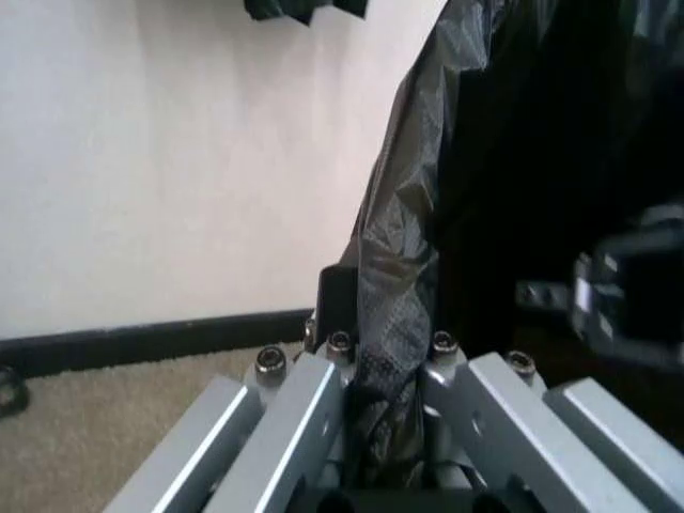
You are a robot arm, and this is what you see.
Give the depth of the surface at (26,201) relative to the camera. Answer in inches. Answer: It's 14.5 inches away.
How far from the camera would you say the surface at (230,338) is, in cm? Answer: Around 56.1 centimetres.
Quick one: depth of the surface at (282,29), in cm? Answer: 40.1 centimetres.
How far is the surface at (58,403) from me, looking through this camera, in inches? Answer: Maybe 17.2 inches.
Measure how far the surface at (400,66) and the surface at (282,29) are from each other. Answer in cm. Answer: Estimated: 16.4 centimetres.
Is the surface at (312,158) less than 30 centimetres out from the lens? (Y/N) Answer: N
